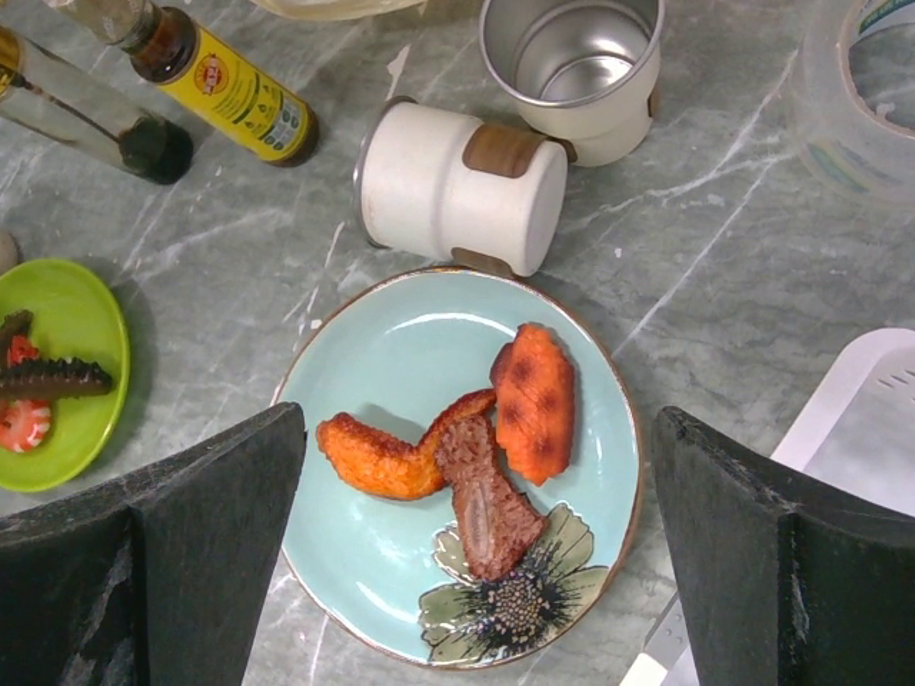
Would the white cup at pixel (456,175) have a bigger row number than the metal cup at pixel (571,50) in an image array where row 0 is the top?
Yes
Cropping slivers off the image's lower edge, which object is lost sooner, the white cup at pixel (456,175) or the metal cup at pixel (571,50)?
The white cup
